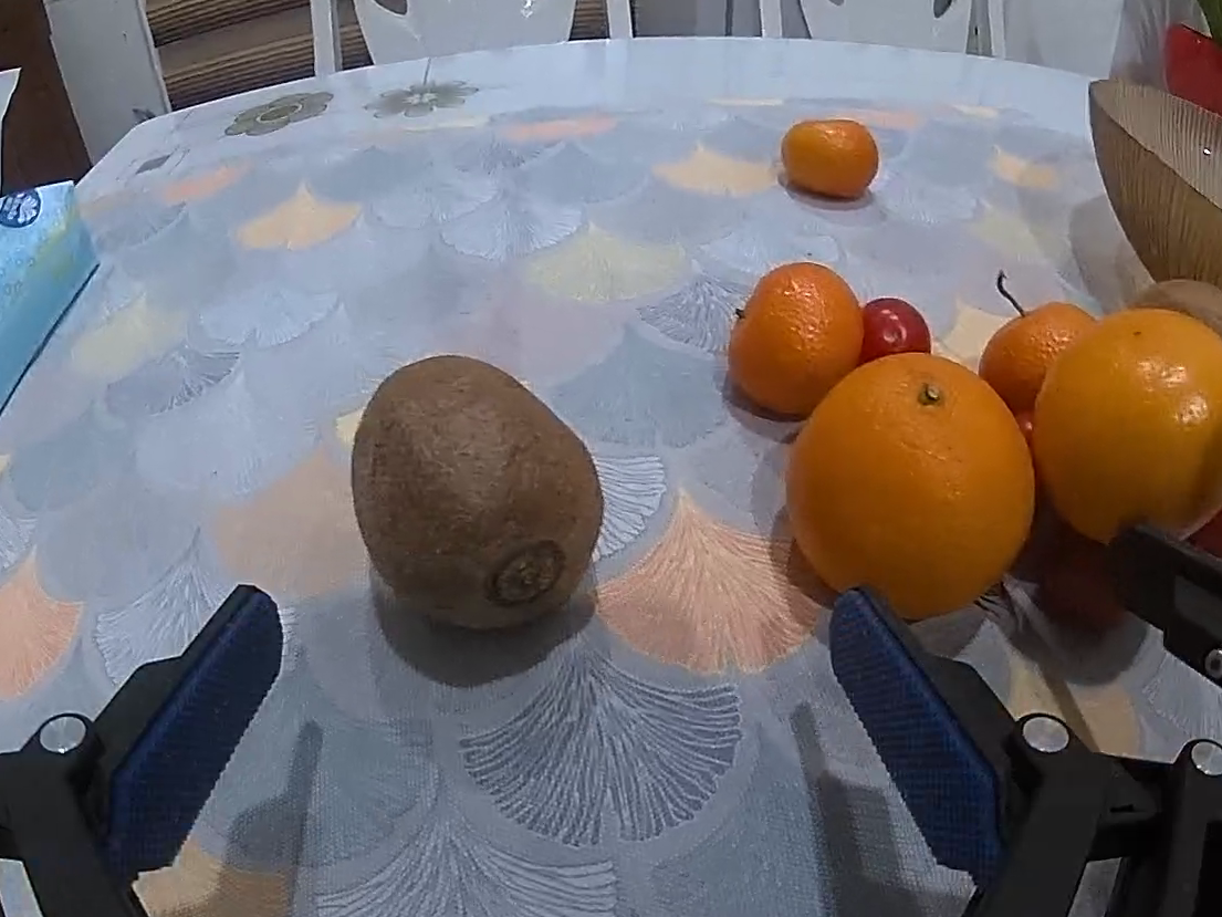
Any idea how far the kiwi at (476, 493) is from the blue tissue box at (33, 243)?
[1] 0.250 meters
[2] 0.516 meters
1
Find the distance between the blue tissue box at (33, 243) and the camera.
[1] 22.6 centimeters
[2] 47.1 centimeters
1
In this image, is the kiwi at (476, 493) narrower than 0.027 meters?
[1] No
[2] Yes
1
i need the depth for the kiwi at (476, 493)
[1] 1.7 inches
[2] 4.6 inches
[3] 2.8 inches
2
